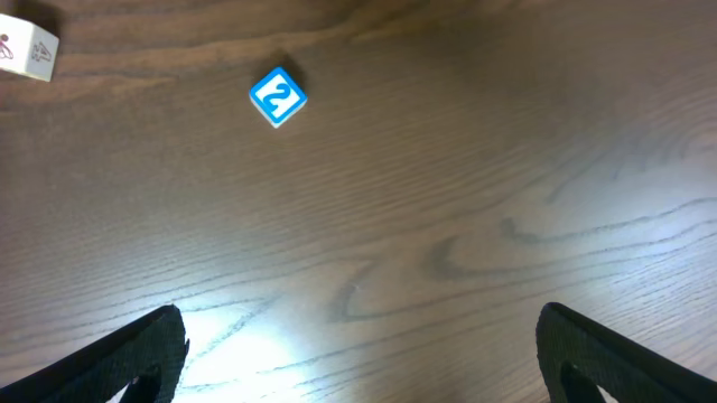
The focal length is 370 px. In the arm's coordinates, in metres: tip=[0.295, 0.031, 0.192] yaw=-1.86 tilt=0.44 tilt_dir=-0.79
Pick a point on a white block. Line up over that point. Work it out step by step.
White block: pixel (28, 44)
Spot straight below the gripper: (300, 231)
Gap right in the picture ≈ -0.166 m
Gap up in the picture ≈ 0.124 m
Picture right, in the arm's axes = (cos(yaw), sin(yaw)) = (cos(-1.86), sin(-1.86)) = (-0.285, -0.958)
Picture up, in the arm's axes = (-sin(yaw), cos(yaw)) = (0.958, -0.285)
Move = gap right × picture right + gap up × picture up = -0.166 × (-0.285, -0.958) + 0.124 × (0.958, -0.285) = (0.166, 0.124) m
New position = tip + move = (0.295, 0.031) + (0.166, 0.124) = (0.461, 0.155) m
Distance to move = √(0.166² + 0.124²) = 0.207 m
Lined up before moving (within 0.02 m)? 0.207 ≥ 0.02, so no
